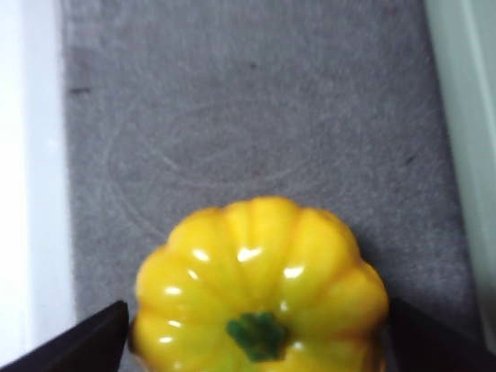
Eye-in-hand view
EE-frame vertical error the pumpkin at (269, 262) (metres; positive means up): 0.02
